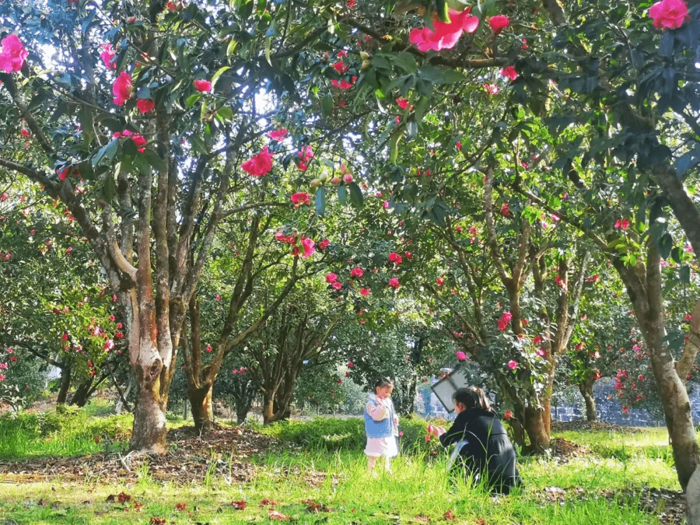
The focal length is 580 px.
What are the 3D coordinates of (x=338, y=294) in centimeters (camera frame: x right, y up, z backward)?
(-15, -43, -774)

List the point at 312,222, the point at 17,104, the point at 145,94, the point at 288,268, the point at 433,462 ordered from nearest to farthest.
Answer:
the point at 145,94
the point at 312,222
the point at 17,104
the point at 433,462
the point at 288,268

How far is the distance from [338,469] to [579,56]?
13.5ft

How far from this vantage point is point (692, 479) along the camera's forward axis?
10.5 ft

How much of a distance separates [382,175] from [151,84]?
6.30 feet

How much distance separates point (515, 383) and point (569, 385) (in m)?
12.6

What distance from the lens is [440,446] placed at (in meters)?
7.96

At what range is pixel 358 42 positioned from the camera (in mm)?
3307

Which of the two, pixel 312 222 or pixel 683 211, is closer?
pixel 683 211

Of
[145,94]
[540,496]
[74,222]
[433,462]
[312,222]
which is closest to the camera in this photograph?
[145,94]

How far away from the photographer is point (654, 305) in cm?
449

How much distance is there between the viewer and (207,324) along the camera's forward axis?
12172 millimetres

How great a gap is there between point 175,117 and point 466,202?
180 inches

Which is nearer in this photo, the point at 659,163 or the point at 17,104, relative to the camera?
the point at 659,163

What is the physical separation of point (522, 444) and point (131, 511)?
6285 millimetres

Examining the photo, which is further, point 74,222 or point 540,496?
point 74,222

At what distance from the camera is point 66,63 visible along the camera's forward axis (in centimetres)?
602

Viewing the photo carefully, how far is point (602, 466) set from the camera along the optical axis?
6.37 metres

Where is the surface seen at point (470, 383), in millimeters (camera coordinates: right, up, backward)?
(1593, -1606, -7699)

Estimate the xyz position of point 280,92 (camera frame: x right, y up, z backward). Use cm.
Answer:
(-28, 68, -232)

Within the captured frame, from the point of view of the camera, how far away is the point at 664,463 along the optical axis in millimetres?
6988

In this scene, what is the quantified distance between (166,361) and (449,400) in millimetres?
3178

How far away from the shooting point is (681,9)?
6.49 ft
